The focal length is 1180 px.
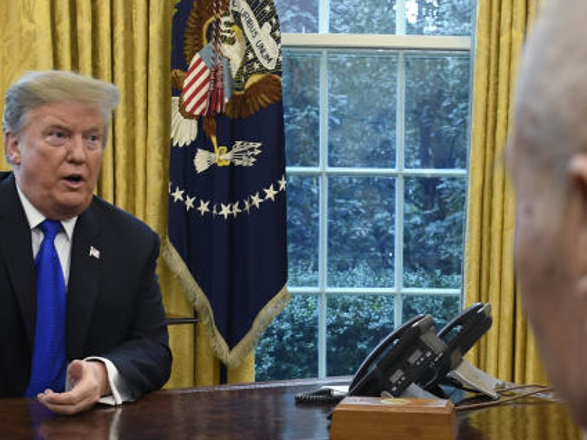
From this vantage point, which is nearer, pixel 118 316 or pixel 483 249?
pixel 118 316

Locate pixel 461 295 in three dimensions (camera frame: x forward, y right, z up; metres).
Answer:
(5.22, 0.75, -0.34)

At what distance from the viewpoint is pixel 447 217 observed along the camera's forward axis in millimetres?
5461

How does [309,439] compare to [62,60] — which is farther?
[62,60]

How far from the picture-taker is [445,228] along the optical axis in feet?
17.9

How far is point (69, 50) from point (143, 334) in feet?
6.02

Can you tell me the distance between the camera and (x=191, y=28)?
4789mm

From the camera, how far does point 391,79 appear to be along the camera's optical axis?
17.8ft

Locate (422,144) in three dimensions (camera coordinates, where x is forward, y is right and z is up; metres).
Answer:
(5.45, 0.60, 0.35)

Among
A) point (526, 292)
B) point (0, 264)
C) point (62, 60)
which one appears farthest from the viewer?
point (62, 60)

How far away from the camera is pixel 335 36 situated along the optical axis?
5327 millimetres

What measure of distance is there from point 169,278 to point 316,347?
842mm

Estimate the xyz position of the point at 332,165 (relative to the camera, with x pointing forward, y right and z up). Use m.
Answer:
(5.42, 0.18, 0.25)

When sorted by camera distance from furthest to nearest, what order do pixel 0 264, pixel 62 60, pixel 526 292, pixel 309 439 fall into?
pixel 62 60 → pixel 0 264 → pixel 309 439 → pixel 526 292

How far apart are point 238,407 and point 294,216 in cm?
273

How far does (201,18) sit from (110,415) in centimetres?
254

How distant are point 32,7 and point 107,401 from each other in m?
2.37

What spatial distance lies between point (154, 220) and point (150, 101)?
475 mm

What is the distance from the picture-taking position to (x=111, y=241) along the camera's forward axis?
10.7ft

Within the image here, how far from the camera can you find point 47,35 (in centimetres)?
463

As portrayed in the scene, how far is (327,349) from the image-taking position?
17.8ft

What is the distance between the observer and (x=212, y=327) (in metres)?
4.85
